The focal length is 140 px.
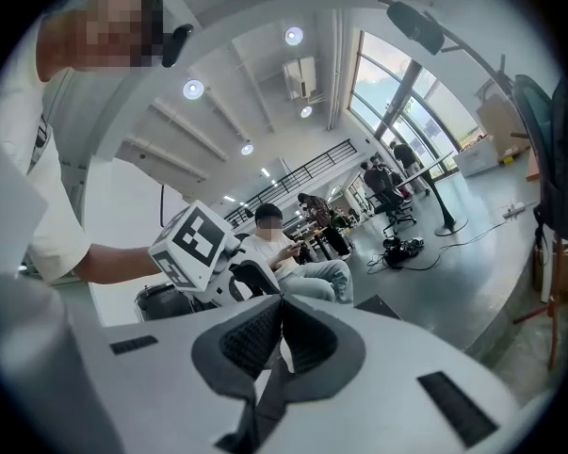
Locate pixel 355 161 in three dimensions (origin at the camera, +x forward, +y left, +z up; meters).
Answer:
(5.890, -3.329, 3.040)

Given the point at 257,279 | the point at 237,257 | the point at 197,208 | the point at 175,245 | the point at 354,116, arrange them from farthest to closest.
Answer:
the point at 354,116 → the point at 257,279 → the point at 237,257 → the point at 197,208 → the point at 175,245

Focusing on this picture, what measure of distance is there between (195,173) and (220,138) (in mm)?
2119

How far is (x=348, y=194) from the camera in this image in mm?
7640

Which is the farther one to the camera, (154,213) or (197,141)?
(197,141)

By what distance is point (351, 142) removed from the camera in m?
5.922

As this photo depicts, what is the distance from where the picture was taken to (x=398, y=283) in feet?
3.390

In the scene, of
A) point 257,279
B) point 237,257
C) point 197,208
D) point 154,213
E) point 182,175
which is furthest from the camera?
point 182,175

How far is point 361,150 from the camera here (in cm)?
565.3

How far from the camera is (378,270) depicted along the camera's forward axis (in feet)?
4.850

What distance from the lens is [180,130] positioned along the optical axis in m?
4.008

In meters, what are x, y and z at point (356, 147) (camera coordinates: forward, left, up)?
(5.833, -3.446, 3.772)

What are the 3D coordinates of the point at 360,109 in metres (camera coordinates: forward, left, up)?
(4.346, -3.067, 4.689)

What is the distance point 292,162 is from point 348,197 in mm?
3727

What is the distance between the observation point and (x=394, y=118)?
321.2 cm

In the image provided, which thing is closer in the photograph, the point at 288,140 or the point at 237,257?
the point at 237,257

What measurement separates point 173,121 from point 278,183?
5.042 meters

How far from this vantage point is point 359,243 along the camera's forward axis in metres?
3.175

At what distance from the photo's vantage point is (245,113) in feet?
15.823

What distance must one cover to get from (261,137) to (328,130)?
10.940ft

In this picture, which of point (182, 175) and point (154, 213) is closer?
point (154, 213)

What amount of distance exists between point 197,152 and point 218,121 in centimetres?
169.6

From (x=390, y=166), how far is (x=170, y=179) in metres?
9.592
